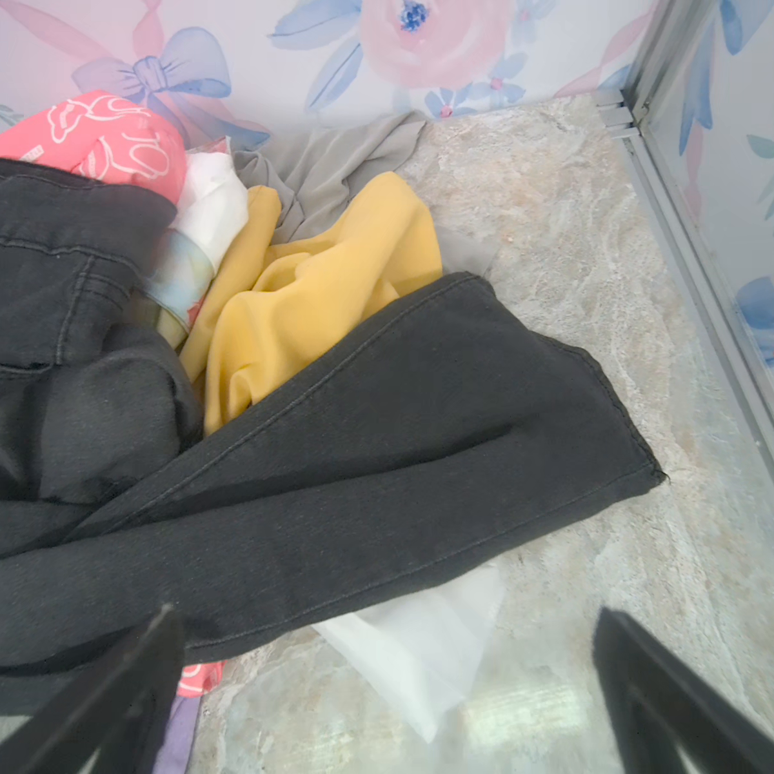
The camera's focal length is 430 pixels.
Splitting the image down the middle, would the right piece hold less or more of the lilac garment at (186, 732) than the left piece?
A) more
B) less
B) less
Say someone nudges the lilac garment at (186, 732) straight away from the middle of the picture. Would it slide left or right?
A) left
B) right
A) left
